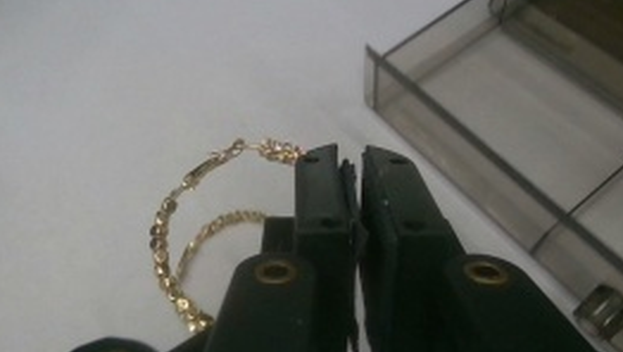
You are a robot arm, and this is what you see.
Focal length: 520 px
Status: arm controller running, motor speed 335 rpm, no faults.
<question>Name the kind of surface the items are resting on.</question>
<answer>A plain, pale grey-white surface</answer>
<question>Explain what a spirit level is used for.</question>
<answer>A spirit level is used to check whether a surface is perfectly horizontal or vertical.</answer>
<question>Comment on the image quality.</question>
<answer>Dim, slightly blurry and low resolution</answer>
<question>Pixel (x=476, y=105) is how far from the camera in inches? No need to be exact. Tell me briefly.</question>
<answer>Somewhere near 8 in.</answer>
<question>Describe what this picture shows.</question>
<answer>A dark gripper with two jaws is positioned by a gold-coloured chain bracelet on a pale surface, with a clear plastic container to the right.</answer>
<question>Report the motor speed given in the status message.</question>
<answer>335 rpm</answer>
